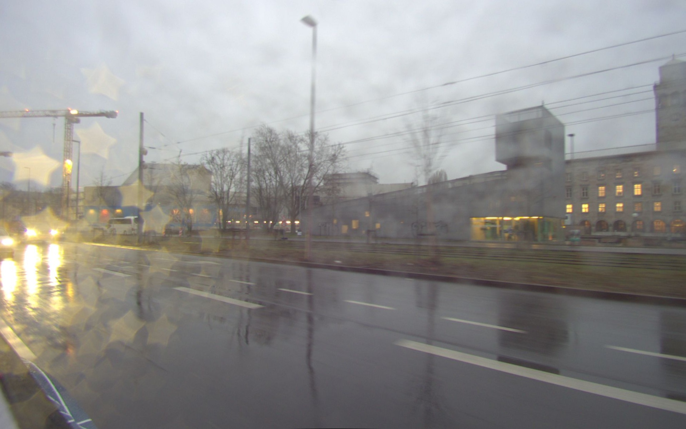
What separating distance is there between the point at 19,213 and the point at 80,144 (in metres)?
24.9

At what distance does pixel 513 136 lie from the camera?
37567 millimetres

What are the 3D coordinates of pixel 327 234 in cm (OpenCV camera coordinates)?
(-159, 328, 5629)

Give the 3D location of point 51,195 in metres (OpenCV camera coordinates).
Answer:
(-29.31, -1.75, 36.51)

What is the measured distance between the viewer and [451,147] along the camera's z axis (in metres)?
10.4

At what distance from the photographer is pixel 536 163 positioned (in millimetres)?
39005

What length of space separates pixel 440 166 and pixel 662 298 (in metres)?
5.94

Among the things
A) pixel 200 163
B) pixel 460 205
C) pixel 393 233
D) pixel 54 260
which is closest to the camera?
pixel 54 260

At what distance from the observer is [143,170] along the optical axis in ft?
89.6

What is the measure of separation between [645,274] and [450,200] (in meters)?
33.6

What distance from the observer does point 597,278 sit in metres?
8.69

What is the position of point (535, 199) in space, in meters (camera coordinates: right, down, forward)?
(19.93, -1.33, 35.85)

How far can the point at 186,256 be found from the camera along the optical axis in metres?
16.9

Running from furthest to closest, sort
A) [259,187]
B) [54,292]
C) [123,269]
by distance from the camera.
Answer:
[259,187], [123,269], [54,292]

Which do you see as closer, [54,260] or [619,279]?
[619,279]

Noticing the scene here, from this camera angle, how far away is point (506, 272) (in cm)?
960

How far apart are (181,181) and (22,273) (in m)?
60.7

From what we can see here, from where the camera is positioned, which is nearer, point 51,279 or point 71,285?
point 71,285

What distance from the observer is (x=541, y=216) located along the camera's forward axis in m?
35.4

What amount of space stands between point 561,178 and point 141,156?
1680 inches

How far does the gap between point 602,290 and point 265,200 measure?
5292 centimetres

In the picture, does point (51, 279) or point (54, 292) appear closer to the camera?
point (54, 292)

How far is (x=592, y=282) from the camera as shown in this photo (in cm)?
799
